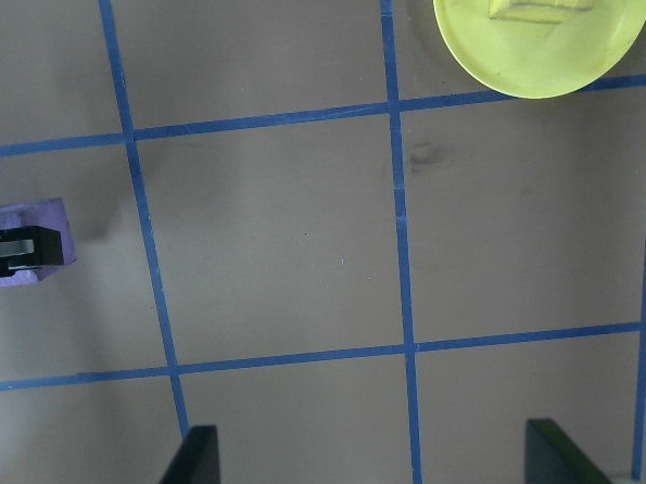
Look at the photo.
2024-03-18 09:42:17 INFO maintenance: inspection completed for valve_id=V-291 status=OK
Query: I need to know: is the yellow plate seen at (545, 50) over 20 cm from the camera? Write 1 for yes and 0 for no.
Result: 1
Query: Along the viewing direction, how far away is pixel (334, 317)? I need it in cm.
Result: 50.8 cm.
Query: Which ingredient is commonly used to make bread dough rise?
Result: Yeast.
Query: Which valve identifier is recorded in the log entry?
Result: The recorded valve identifier is V-291.
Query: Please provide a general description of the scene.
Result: The photo shows a greyish-brown surface divided into a grid by blue lines. A yellow plate holding a yellow block is partly visible at the top right, and a purple object with a black part over it is at the left edge. Dark gripper fingers appear at the bottom of the view.
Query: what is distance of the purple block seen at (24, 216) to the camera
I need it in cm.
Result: 42.3 cm.
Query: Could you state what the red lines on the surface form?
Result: A grid, but the lines are blue.
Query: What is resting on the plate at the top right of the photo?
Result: A yellow block is resting on the plate.
